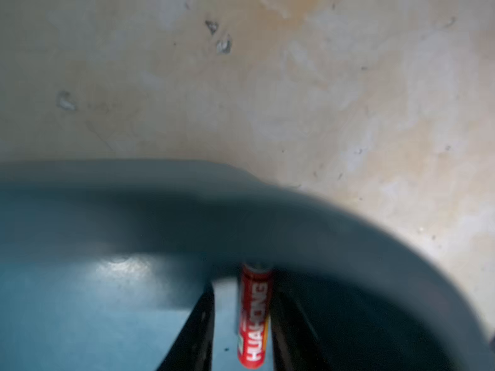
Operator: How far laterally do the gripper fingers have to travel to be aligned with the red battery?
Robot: 0.4 cm to the right
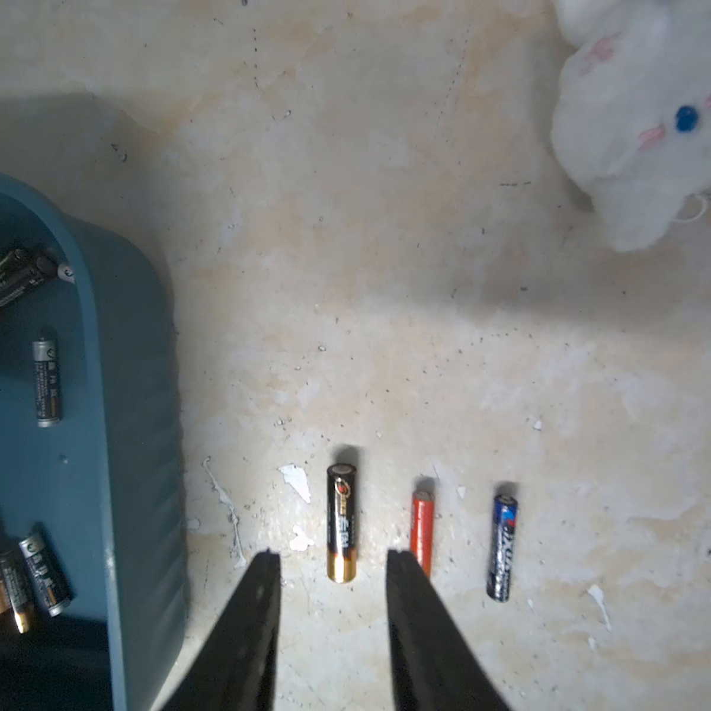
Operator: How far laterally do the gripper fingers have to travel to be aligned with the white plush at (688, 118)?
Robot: 11.0 cm to the right
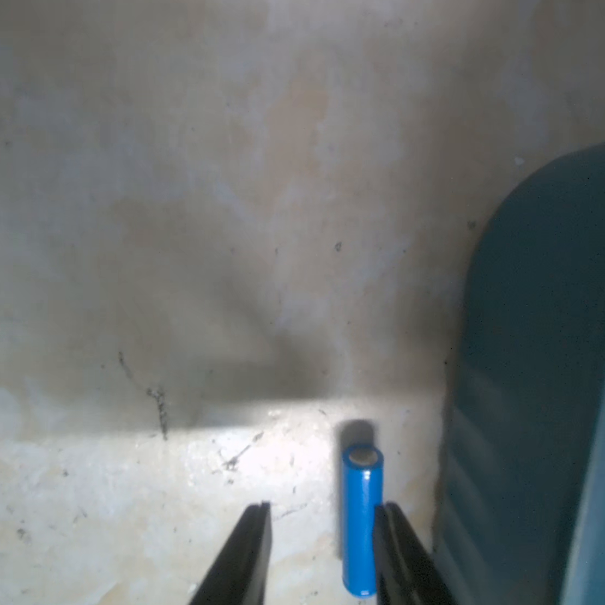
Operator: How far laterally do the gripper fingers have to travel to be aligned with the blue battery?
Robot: 0.8 cm to the right
